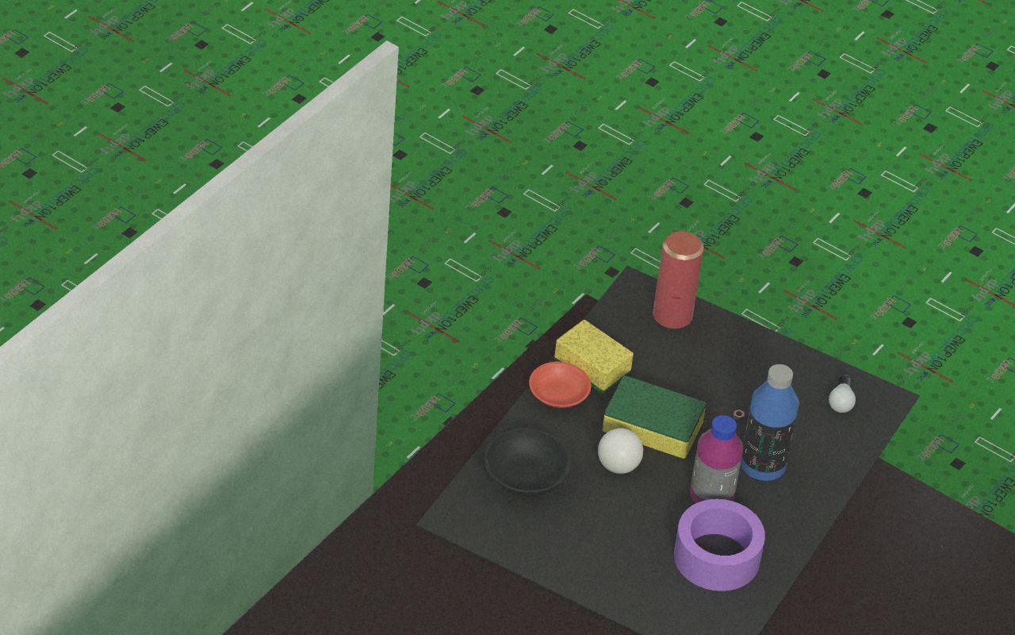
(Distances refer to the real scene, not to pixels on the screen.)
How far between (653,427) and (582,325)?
0.194m

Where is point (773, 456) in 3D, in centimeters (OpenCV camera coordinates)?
(33.2, 17.4, 377.3)

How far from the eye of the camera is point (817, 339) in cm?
506.9

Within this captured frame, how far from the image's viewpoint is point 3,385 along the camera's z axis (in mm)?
3564

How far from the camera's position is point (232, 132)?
5.331 metres

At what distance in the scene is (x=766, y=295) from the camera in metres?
5.135

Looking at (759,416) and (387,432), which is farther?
(387,432)

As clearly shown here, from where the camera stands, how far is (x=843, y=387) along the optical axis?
3.882 m

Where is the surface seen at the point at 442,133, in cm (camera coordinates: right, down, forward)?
(-11.6, -32.6, 536.8)

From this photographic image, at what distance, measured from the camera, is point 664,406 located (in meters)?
3.832

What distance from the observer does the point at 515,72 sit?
18.046 ft

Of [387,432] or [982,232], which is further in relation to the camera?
[982,232]

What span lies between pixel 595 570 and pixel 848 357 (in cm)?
146.0

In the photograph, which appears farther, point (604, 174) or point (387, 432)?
point (604, 174)

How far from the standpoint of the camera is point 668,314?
3.961 meters

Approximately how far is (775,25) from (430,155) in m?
0.761

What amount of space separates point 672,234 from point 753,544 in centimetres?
46.6
